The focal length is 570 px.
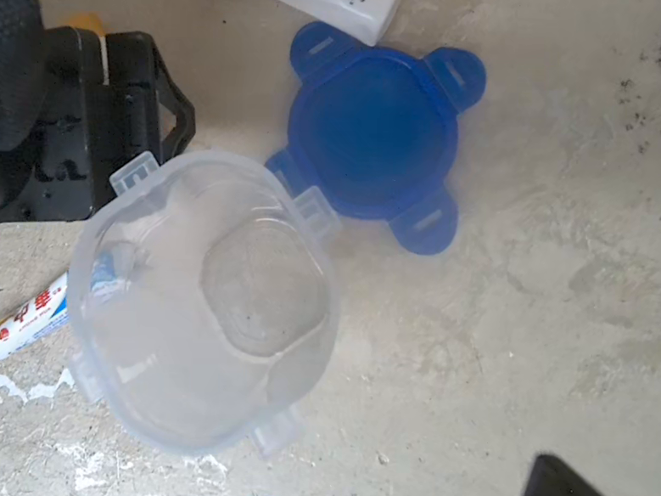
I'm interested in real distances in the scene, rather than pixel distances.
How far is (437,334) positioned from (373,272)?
4.1cm

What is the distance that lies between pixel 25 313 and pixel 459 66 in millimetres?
258

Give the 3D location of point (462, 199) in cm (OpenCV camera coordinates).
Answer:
(6.5, -2.5, 30.5)

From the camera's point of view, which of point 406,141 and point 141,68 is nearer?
point 141,68

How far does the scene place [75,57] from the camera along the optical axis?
0.608 ft

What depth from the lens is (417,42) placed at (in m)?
0.309

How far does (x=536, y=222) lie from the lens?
1.001 ft

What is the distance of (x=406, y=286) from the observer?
304 millimetres

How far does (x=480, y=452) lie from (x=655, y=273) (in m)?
0.115

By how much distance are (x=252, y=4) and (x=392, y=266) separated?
0.511 ft

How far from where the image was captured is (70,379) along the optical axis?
305mm

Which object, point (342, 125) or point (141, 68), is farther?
point (342, 125)

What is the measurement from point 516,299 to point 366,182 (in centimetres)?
8.9

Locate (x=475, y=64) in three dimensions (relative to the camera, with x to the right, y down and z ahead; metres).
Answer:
(0.074, -0.090, 0.306)

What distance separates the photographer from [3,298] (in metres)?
0.307

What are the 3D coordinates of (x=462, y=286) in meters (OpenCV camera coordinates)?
(0.063, 0.016, 0.304)

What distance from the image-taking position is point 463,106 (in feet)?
0.987

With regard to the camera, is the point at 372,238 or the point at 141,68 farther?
the point at 372,238

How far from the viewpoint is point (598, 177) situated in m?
0.305

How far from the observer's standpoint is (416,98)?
299mm

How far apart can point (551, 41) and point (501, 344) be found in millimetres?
147
